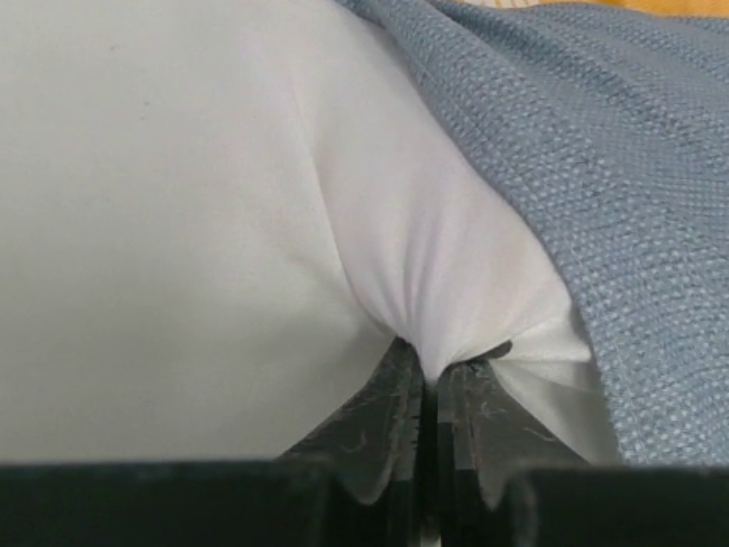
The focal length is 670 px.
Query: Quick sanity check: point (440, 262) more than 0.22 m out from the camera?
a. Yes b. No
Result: b
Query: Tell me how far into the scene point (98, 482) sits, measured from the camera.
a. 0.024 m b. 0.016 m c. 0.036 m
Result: c
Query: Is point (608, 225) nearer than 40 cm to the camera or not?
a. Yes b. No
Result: a
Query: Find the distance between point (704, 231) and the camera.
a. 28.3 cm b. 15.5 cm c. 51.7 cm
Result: b
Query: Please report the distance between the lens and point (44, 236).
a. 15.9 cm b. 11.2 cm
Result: a
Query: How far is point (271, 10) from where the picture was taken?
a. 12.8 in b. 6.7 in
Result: b
